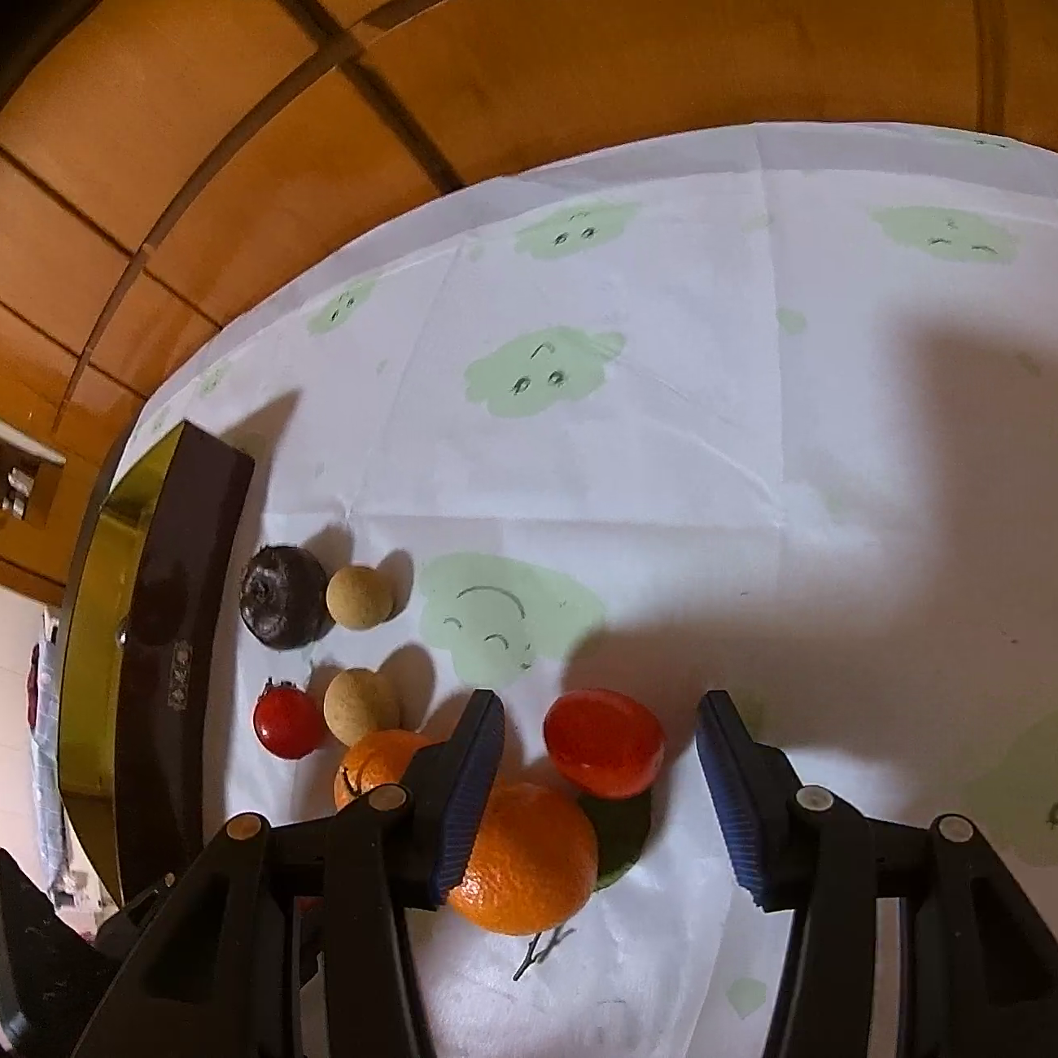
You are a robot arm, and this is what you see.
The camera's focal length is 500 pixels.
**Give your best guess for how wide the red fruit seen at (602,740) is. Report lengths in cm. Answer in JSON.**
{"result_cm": 3.1}

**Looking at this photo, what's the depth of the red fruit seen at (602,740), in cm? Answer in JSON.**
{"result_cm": 11.2}

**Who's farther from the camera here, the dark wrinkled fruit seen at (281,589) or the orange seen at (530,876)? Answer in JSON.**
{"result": "dark wrinkled fruit"}

